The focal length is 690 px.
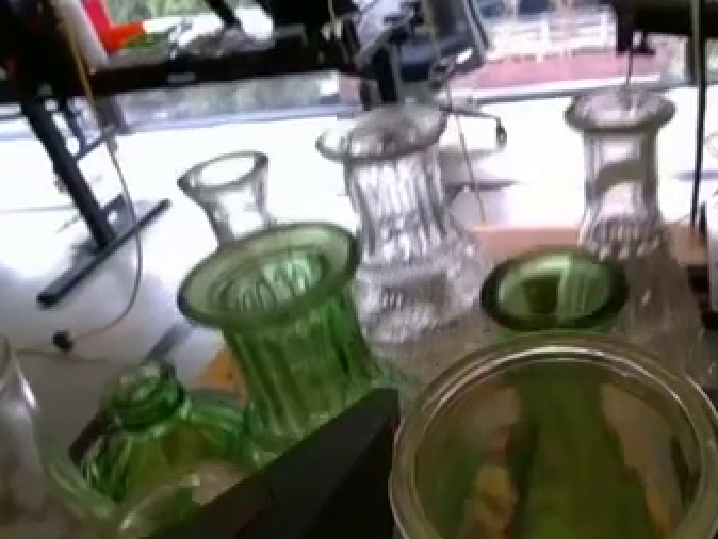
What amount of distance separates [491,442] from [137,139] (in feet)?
13.580

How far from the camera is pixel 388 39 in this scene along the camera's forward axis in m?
2.066

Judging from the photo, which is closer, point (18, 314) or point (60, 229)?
point (18, 314)

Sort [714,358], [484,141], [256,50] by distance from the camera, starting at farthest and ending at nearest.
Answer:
[484,141] → [256,50] → [714,358]

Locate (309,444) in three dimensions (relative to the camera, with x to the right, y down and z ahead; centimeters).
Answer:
(-0.6, 2.1, 8.4)

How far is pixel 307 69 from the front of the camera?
1.899 m

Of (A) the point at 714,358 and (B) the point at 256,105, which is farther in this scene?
(B) the point at 256,105

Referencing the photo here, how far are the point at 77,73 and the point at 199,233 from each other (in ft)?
3.072

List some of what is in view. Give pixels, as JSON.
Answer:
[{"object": "clear vase", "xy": [561, 493]}]

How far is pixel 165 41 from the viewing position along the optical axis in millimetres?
2255

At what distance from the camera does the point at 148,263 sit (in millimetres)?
2848

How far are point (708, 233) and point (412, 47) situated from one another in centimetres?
197.0

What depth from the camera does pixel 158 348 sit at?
7.678ft

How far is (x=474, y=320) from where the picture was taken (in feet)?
0.896

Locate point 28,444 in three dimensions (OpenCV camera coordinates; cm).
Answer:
(-7.4, 4.0, 17.0)

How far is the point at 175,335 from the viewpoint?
93.32 inches

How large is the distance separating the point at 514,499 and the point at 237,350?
0.327 ft

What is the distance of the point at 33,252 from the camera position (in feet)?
10.445
